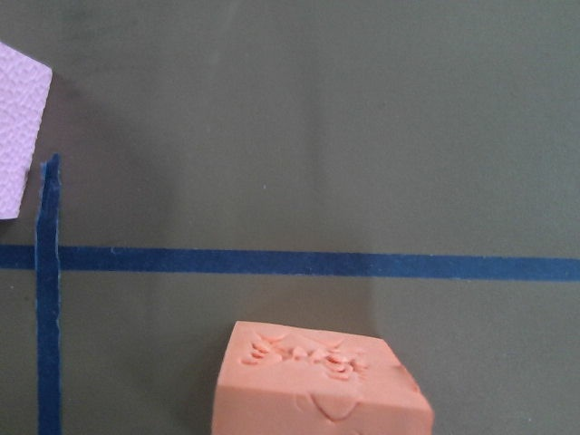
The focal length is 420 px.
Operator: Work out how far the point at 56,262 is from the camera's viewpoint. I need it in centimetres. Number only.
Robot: 16.8
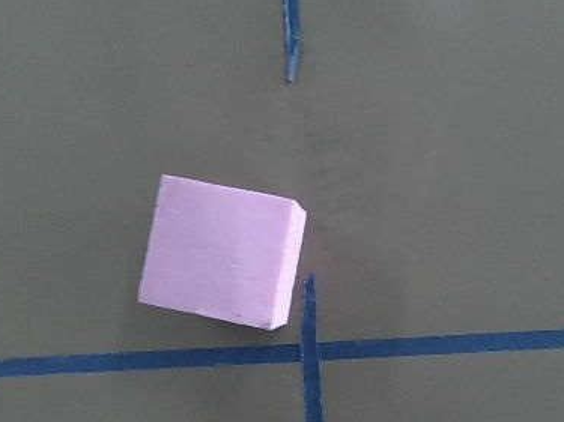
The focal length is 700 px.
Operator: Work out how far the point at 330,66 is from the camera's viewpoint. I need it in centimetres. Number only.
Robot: 37.6
